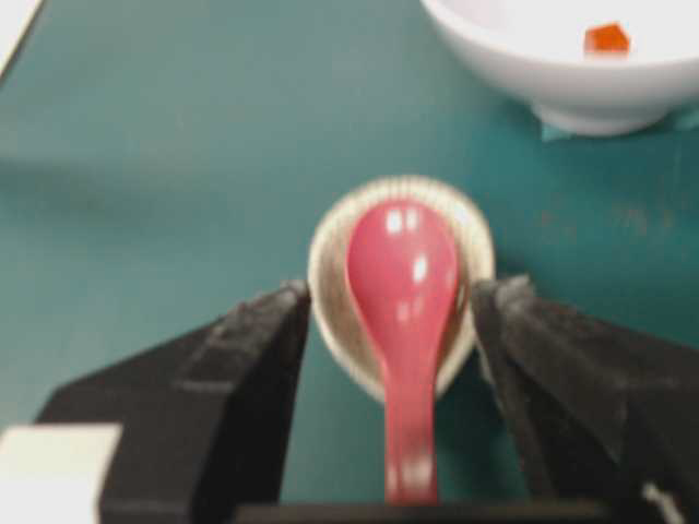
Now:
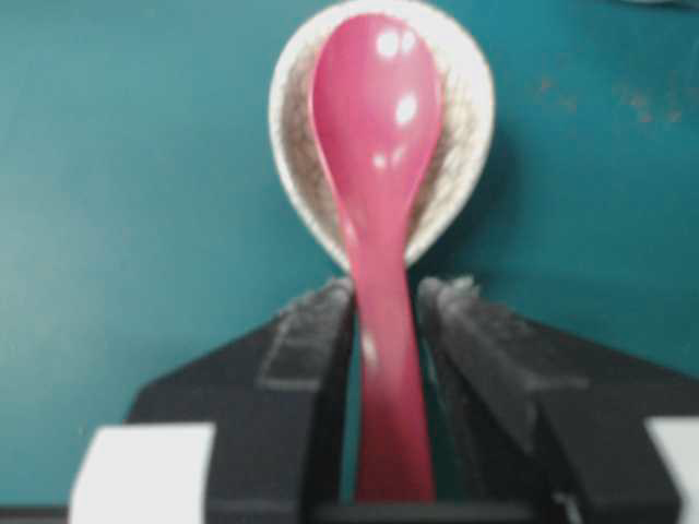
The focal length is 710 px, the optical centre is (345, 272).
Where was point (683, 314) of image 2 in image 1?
out of view
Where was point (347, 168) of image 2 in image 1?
[378, 324]
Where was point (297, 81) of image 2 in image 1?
[329, 263]
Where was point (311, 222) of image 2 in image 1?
[355, 373]
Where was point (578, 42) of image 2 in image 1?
[569, 179]
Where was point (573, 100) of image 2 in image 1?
[573, 229]
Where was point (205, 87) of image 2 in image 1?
[263, 280]
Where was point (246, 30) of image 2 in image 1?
[290, 228]
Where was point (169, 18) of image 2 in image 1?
[229, 231]
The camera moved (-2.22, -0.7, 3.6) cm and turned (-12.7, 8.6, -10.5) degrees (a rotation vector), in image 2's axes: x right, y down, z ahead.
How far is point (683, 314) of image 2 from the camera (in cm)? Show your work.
Match in image 1: out of view, so can't triangulate
Depth by eye ≈ 20.2 cm
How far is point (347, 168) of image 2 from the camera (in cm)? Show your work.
Match in image 1: (378, 324)
Lens distortion: small
With the camera's turn undone = (378, 324) rotated by (12.7, -8.6, 10.5) degrees = (276, 162)
Disparity in x = 276 − 347 = -71 px
Pixels from centre = 276 − 345 = -69 px
Depth = (focal length × move right − pixels from centre × move ahead) ÷ disparity = (710 × (-2.22) − (-69) × 3.6) ÷ (-71) = (-1576.2 − (-248.4)) ÷ (-71) = -1327.8 ÷ (-71) = 18.7 cm
